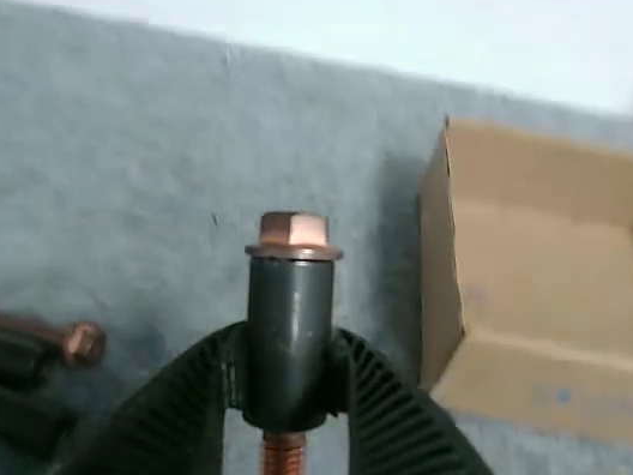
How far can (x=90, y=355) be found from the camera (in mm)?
211

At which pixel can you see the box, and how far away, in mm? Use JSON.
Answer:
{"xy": [554, 271], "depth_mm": 290}

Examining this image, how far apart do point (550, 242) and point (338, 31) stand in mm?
234

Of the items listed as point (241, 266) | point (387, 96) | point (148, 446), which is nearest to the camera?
point (148, 446)

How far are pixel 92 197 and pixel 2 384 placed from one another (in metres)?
0.114

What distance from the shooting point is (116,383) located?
21.1 centimetres

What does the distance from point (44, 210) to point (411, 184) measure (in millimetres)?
206

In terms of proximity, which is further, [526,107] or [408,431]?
[526,107]

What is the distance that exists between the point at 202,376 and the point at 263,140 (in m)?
0.256

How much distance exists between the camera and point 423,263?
0.885ft

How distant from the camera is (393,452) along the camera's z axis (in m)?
0.088

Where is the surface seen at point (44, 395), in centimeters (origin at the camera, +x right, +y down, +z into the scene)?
(-10.2, 5.9, 20.4)

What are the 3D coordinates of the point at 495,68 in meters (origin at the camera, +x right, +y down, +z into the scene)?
(0.143, -0.134, 0.431)

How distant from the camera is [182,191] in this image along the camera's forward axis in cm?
29.9

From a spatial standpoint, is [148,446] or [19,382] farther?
[19,382]

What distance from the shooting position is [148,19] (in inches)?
17.30

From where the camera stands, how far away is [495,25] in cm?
40.9

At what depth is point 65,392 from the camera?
206 millimetres
